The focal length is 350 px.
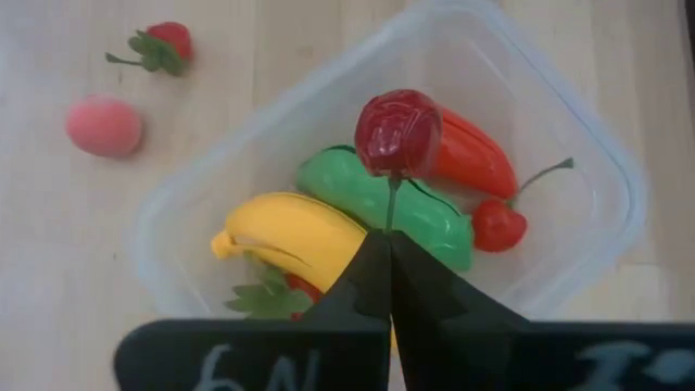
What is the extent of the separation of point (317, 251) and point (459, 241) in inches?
2.43

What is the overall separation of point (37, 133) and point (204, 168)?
0.094 m

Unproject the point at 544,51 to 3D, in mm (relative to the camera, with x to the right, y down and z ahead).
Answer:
(111, -80, 194)

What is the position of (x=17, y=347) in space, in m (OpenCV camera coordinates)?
(-0.163, 0.075, 0.173)

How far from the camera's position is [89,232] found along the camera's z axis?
18.0 cm

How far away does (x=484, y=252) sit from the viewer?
0.585 ft

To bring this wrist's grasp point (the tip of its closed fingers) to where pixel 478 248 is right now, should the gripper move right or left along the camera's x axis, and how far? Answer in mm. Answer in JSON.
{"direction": "right", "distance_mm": 53}

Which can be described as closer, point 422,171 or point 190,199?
point 422,171

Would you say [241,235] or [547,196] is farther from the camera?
[547,196]

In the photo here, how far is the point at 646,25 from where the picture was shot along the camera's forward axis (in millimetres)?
196

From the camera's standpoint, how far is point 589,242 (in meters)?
0.181

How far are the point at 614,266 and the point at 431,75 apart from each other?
138 mm

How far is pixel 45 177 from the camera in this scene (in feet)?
0.602

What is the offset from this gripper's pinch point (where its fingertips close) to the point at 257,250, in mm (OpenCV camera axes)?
(-48, 5, 39)

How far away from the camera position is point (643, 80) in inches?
7.55

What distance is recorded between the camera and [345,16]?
0.641 ft

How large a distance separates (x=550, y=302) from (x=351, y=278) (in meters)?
0.151

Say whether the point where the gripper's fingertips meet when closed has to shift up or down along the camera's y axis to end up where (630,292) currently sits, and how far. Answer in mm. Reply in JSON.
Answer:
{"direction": "down", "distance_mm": 31}

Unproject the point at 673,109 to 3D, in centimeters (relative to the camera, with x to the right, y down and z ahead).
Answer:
(18.0, -4.7, 19.0)

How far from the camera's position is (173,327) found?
0.114 feet

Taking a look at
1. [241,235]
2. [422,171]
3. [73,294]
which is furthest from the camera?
[73,294]

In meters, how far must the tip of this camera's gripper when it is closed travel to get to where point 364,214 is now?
0.046

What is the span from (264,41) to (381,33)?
0.214 feet

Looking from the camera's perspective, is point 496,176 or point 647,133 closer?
point 496,176

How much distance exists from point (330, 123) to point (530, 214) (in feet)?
0.377

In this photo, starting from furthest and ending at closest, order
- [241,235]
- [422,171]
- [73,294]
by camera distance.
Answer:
1. [73,294]
2. [241,235]
3. [422,171]

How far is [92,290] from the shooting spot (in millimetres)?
176
